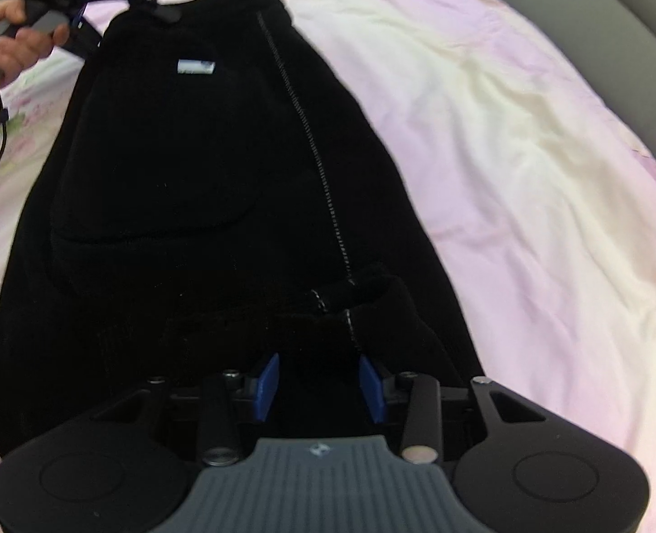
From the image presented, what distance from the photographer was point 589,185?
25.7 cm

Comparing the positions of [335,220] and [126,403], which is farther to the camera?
[335,220]

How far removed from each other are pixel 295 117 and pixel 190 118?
70mm

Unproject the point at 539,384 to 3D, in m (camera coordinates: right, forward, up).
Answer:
(0.155, 0.201, -0.085)

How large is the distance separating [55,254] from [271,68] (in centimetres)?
19.9

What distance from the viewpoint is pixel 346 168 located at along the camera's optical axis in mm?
200

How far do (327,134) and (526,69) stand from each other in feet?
1.119

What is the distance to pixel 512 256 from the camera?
23.5 centimetres

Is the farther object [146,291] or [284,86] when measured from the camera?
[284,86]

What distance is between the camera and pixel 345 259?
0.599 ft

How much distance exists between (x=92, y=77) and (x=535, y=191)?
39.1 cm

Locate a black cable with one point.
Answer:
(2, 115)

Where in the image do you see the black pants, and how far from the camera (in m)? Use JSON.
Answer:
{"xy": [217, 190], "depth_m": 0.183}

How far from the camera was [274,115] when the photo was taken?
0.206 m

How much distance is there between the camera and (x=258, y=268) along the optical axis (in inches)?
6.87

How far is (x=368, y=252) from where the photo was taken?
0.185 meters

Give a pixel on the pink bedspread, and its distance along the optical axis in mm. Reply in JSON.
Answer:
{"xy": [552, 163], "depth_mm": 272}

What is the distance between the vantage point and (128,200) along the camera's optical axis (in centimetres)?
17.9

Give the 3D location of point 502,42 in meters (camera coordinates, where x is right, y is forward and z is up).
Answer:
(0.263, 0.375, 0.339)
